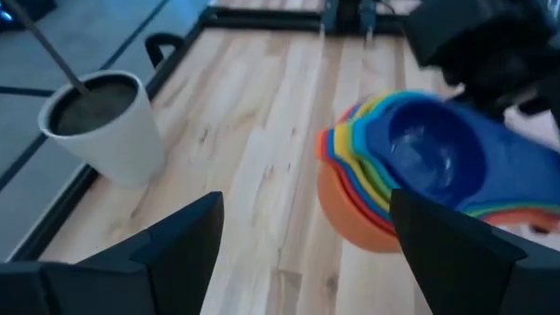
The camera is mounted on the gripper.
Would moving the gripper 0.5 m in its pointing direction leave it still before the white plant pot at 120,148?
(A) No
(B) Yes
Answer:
A
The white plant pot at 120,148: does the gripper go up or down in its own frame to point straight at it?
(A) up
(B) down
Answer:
B
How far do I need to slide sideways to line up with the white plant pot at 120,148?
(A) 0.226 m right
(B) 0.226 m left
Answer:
B
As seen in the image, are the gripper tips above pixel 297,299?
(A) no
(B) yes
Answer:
B
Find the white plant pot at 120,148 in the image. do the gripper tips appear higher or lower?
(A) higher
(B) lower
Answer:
B
